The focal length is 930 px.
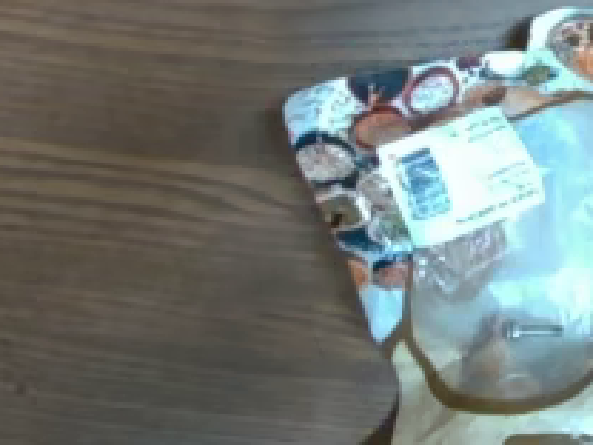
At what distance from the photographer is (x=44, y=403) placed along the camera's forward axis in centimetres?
38.2

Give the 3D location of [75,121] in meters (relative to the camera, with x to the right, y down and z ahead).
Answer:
(-0.084, -0.039, 0.370)

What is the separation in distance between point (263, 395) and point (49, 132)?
13.2 cm

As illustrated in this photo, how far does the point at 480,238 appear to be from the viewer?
0.323m

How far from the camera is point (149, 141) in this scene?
1.210ft

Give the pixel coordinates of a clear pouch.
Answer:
[503, 218]

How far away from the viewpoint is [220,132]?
36.6 cm

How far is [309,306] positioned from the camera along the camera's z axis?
0.370m

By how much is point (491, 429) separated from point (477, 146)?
100 millimetres

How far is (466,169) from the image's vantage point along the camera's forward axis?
312 millimetres

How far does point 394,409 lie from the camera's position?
373 mm

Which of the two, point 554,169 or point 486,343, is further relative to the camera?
point 486,343

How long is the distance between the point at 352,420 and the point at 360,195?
4.17 inches

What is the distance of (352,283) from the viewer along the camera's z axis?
0.368 metres

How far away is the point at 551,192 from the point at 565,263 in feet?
0.103

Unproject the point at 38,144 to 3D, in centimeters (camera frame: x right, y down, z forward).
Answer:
(-9.8, -3.1, 37.2)
